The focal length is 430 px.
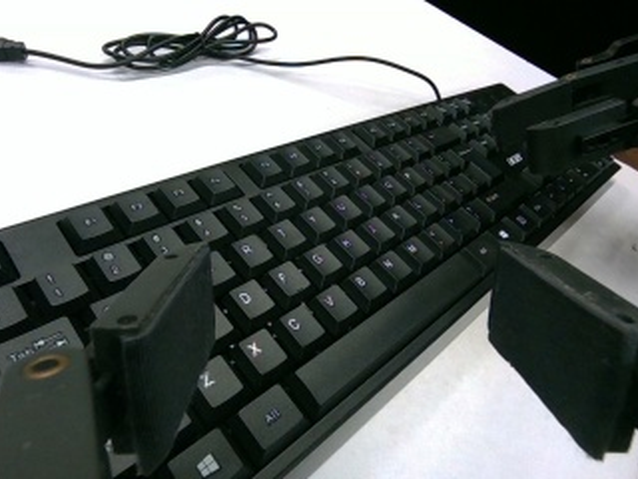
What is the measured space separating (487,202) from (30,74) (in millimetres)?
273

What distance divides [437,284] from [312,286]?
0.199 ft

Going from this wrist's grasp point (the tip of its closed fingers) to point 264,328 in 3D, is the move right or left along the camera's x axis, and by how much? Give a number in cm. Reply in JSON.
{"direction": "left", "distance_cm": 3.0}

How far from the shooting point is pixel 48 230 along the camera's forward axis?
157 mm

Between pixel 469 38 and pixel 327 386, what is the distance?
21.02 inches

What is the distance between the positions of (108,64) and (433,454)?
272mm

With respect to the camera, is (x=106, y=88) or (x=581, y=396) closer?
(x=581, y=396)

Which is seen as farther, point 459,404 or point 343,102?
point 343,102

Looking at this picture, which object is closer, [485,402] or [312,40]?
[485,402]

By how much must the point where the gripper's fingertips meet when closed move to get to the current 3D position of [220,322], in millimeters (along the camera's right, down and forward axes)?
(-44, 22, 37)

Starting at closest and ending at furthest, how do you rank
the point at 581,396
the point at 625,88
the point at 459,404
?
1. the point at 581,396
2. the point at 459,404
3. the point at 625,88

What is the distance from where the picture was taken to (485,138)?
0.986 feet

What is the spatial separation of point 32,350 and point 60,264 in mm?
33

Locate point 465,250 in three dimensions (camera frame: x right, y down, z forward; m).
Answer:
(0.073, 0.005, 0.215)

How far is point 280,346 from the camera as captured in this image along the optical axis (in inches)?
6.06

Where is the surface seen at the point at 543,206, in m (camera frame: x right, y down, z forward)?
(0.139, -0.020, 0.267)

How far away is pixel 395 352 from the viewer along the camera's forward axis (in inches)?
6.59

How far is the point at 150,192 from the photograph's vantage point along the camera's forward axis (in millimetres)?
182

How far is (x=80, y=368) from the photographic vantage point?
0.060 meters

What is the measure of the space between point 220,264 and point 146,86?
0.537ft

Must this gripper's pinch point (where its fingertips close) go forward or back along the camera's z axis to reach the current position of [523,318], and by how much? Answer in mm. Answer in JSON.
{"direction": "back", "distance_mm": 26}

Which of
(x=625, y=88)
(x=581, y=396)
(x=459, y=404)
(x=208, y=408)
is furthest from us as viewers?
(x=625, y=88)

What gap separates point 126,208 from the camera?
0.168 meters

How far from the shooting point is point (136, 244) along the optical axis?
162mm

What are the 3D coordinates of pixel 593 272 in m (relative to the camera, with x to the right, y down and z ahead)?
(0.173, 0.021, 0.271)

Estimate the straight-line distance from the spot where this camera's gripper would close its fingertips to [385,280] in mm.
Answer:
79

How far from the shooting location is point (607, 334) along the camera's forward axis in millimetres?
67
